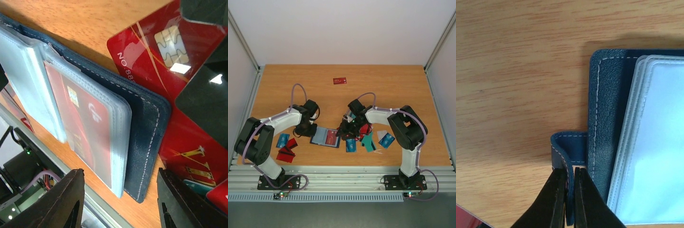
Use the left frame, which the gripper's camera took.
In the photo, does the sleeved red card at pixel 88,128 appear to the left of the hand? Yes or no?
Yes
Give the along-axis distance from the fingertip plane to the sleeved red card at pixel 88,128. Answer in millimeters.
22 millimeters
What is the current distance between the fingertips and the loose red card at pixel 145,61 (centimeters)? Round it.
6 centimeters
